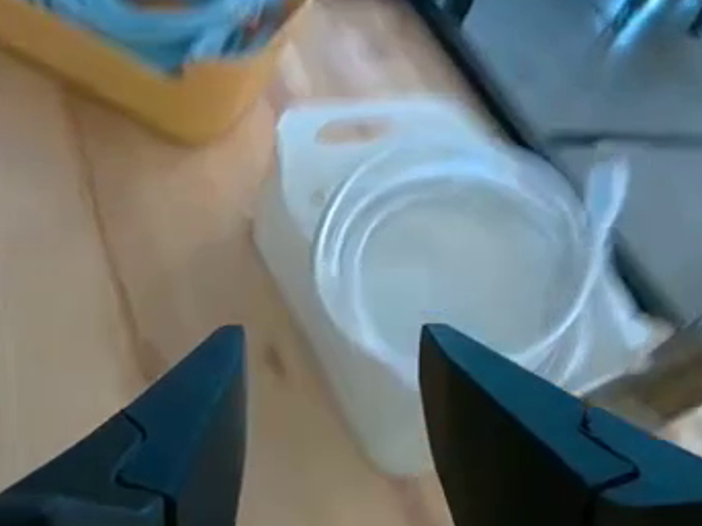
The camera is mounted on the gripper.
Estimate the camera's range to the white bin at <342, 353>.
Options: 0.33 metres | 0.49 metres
0.33 metres

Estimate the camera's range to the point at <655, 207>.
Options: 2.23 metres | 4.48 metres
2.23 metres

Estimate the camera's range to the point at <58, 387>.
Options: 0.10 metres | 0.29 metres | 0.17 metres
0.29 metres

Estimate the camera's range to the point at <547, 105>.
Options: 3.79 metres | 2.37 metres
2.37 metres

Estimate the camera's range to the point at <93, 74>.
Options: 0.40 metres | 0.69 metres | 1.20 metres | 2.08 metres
0.40 metres

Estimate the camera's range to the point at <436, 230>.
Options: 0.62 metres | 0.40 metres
0.40 metres

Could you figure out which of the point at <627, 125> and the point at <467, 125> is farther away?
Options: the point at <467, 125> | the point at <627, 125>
the point at <627, 125>

